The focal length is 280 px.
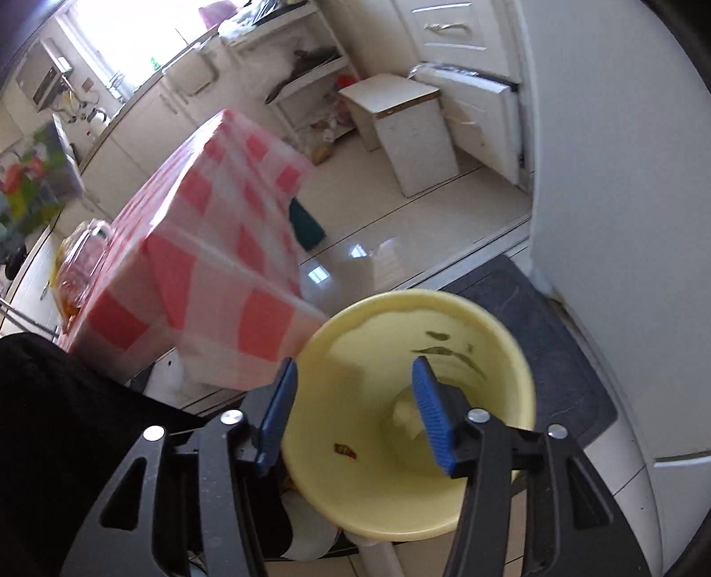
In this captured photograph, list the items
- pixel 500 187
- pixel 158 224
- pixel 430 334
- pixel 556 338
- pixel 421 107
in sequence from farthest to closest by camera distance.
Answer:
pixel 500 187 → pixel 421 107 → pixel 556 338 → pixel 430 334 → pixel 158 224

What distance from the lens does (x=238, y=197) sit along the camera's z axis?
0.302 meters

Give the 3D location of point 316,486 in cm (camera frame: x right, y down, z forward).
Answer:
(-3.5, 17.5, 19.6)

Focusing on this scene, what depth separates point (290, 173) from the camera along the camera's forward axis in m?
0.571

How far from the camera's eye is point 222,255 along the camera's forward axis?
20.3 cm

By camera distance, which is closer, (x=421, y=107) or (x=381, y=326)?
(x=381, y=326)

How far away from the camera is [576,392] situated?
0.318 m

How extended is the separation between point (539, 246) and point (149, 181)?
0.760 meters

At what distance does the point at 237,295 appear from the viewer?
20.7 centimetres

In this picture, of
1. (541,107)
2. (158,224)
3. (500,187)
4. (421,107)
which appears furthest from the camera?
(500,187)

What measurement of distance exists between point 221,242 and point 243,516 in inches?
8.72

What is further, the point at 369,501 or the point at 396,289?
the point at 396,289

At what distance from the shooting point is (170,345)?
194 millimetres

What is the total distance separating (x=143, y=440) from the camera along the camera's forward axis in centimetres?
5.4

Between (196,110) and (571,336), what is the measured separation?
1.523 meters

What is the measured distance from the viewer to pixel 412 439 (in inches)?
15.23

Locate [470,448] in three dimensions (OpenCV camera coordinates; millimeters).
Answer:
(33, 45, 64)

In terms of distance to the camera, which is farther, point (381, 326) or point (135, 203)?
point (135, 203)

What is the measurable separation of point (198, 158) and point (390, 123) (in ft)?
1.497

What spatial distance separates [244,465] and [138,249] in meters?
0.162

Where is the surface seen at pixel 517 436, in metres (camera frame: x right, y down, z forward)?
(0.051, 0.046, 0.065)

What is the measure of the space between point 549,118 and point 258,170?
472 mm

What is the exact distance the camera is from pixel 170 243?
150mm
